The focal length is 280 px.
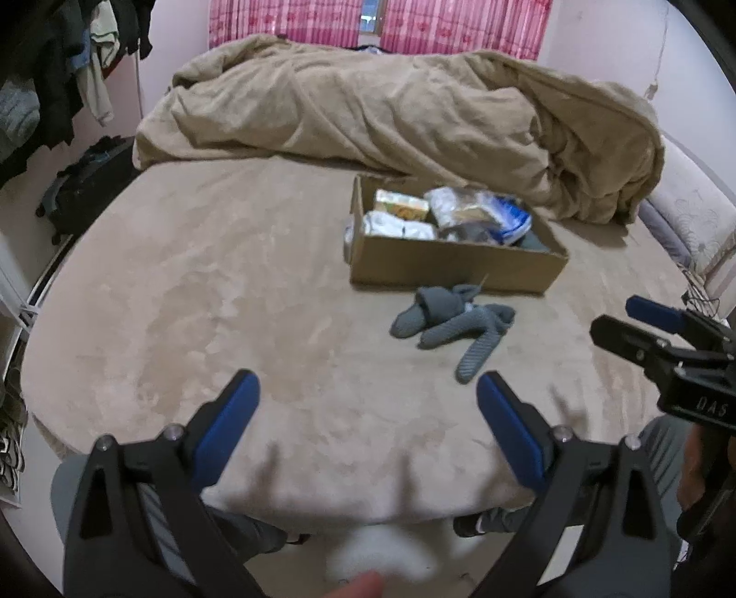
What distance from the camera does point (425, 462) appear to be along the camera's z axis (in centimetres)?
19.5

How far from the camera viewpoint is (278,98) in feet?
1.25

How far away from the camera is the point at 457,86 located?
1.317 ft

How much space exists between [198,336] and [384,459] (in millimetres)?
193

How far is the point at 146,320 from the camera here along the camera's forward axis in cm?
22.1

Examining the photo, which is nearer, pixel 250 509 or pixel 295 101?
pixel 250 509

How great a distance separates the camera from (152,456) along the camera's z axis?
0.179ft

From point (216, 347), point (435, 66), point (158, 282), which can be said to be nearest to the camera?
point (216, 347)

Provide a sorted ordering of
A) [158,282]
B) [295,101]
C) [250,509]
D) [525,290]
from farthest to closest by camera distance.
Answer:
[295,101], [525,290], [158,282], [250,509]

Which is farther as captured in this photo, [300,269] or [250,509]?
[300,269]

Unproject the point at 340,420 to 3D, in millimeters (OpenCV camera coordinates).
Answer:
(-20, 95, 205)

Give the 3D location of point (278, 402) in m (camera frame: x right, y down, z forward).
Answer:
(-0.069, 0.083, 0.206)

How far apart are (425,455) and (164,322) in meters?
0.27

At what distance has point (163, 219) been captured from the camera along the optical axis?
0.32 meters

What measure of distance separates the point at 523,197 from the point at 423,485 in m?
0.51

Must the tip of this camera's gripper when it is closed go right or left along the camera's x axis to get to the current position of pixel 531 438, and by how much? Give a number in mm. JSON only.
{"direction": "right", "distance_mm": 51}

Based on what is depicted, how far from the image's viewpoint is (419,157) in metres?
0.42

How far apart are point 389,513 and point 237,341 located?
0.19m

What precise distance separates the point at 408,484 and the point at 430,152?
0.46 meters

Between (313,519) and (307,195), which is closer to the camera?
(313,519)

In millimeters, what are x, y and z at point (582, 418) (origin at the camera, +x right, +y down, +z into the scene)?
(241, 135, 224)

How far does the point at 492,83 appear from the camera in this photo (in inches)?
17.91

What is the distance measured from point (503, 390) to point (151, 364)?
0.885 feet

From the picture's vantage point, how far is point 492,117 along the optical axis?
37.2 cm

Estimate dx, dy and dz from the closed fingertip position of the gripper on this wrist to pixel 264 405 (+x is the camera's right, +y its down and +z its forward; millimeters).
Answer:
(-80, 51, 71)

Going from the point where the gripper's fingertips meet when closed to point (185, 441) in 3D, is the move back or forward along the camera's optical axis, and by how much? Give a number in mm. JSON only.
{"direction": "back", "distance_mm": 65}

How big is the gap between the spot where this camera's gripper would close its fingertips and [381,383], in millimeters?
105
